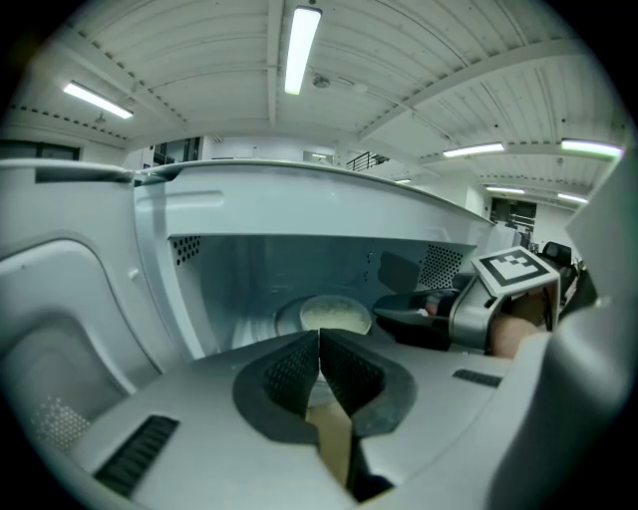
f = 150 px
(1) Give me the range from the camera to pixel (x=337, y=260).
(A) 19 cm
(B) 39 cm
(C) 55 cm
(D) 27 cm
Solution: (B)
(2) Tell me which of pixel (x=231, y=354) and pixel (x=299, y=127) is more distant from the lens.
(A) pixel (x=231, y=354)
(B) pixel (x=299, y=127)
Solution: (B)
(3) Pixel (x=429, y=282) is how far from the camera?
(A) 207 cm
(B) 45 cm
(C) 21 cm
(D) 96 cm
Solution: (C)
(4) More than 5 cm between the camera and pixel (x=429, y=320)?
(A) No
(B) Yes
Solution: (B)
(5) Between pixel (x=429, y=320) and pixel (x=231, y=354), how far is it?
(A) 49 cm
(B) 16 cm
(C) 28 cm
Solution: (B)
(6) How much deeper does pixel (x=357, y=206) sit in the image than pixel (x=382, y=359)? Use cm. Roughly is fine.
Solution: 2 cm.
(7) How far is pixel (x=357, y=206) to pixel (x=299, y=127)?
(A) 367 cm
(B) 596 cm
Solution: (A)
